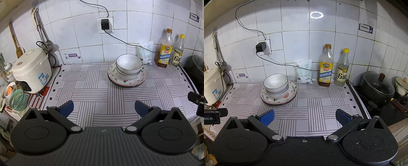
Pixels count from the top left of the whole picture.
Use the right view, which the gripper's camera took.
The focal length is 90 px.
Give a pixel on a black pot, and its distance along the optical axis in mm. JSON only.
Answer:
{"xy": [378, 87], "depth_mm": 514}

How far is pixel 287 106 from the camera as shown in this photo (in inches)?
18.44

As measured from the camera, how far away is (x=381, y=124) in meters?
0.062

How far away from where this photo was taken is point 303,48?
517 millimetres

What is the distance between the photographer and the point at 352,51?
518 mm

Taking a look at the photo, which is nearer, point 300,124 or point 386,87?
point 300,124

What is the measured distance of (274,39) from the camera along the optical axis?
1.547 ft

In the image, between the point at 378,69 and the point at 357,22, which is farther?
the point at 378,69

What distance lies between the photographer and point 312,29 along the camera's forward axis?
0.442 meters

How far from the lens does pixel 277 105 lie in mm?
426

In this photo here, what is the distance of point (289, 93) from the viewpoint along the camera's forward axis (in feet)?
1.658

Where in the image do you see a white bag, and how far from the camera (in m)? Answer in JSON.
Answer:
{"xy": [305, 72], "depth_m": 0.557}

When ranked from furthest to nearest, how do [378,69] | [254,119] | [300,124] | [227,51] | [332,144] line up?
[378,69] → [227,51] → [300,124] → [254,119] → [332,144]

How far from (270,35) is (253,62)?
0.704ft

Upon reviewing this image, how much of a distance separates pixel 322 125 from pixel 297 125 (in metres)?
0.108

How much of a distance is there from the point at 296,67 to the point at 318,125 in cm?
34.8

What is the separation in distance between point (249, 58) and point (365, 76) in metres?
0.761

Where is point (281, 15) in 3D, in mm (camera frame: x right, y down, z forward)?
(-123, -387, 385)

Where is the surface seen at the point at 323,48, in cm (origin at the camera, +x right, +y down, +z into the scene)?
(11.3, -23.4, 51.7)
